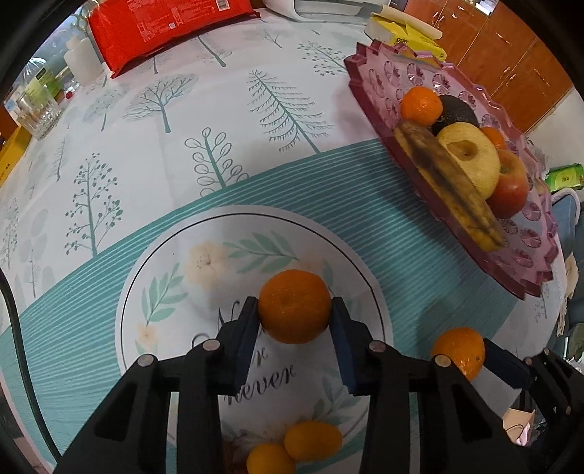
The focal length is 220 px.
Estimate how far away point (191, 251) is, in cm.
14.4
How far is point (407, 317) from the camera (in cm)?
14.3
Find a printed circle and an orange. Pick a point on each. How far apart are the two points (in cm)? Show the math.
Printed circle: pixel (164, 255), depth ≈ 14.2 cm
Orange: pixel (295, 306), depth ≈ 10.4 cm
Offset in the image plane ≈ 9.4 cm
Depth offset = 14.2 - 10.4 = 3.8 cm
Straight-line distance = sqrt(offset in the image plane^2 + depth offset^2) = sqrt(9.4^2 + 3.8^2) = 10.1 cm
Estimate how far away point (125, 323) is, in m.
0.126
